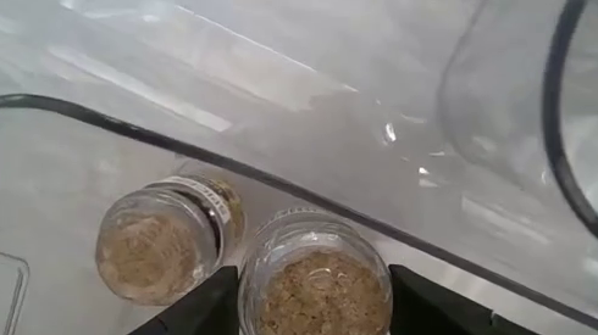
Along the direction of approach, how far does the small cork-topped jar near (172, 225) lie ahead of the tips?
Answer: 0.021 m
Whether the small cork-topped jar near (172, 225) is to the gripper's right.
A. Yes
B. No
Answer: B.
